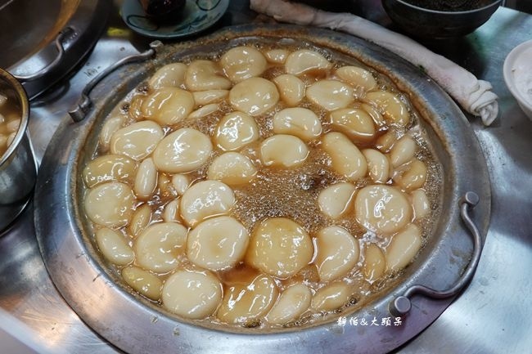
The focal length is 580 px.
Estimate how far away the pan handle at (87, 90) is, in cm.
80.9
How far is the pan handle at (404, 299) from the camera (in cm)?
61.4
